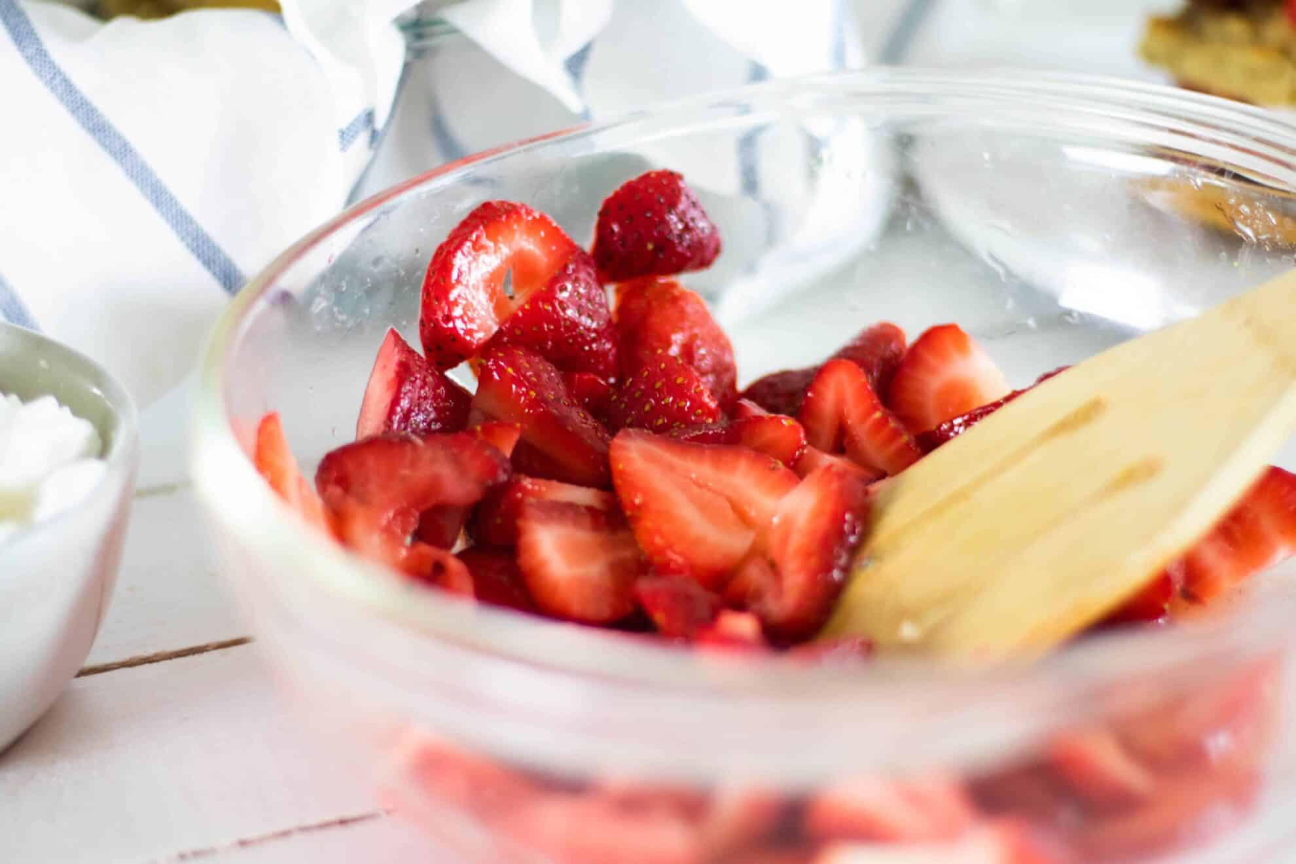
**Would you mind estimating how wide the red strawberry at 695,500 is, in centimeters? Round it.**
3

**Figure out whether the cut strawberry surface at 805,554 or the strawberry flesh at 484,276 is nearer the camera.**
cut strawberry surface

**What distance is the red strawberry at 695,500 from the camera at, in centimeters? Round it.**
34

